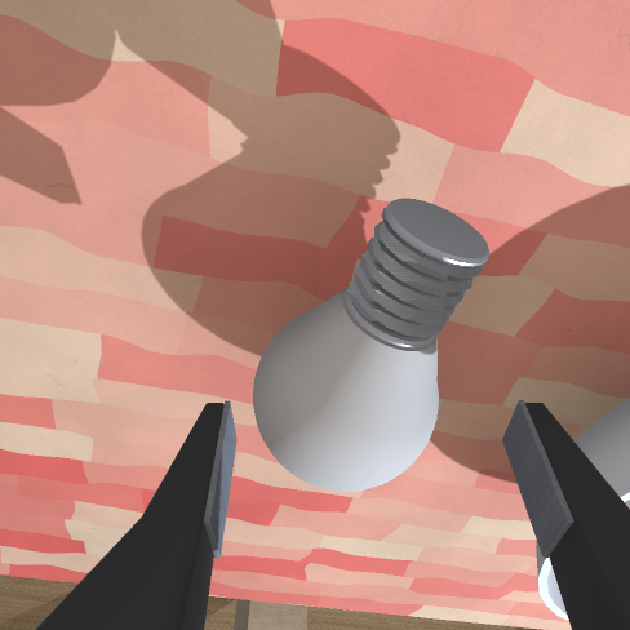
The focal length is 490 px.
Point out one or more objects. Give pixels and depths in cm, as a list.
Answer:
- bulb (369, 355): 11.3 cm

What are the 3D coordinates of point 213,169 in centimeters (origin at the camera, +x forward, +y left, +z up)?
(12.7, 2.6, 3.8)

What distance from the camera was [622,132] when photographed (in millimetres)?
121

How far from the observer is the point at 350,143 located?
0.403 ft

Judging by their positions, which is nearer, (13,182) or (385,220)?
(385,220)

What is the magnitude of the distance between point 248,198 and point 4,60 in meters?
0.062

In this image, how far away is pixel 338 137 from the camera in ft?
0.400

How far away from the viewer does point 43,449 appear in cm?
20.2

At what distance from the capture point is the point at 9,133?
0.399 feet

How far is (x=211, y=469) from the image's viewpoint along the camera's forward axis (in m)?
0.095

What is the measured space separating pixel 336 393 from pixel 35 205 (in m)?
0.096

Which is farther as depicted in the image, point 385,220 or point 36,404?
point 36,404

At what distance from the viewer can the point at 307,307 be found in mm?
155

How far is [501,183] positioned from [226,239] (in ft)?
0.251

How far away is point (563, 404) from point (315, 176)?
0.129m

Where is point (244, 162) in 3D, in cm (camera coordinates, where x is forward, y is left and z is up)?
(12.6, 1.8, 3.9)

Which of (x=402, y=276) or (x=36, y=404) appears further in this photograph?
(x=36, y=404)

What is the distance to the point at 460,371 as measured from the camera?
0.173 meters
